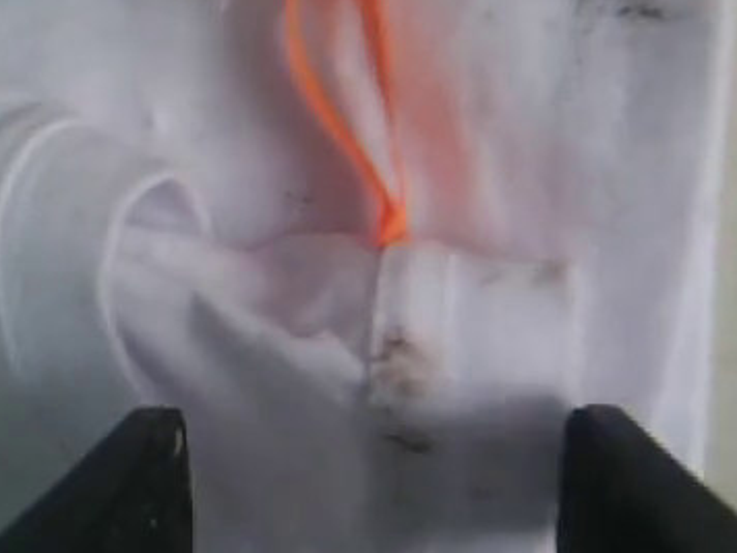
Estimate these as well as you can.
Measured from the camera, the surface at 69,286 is six inches away.
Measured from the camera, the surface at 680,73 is five inches away.
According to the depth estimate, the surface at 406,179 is six inches from the camera.
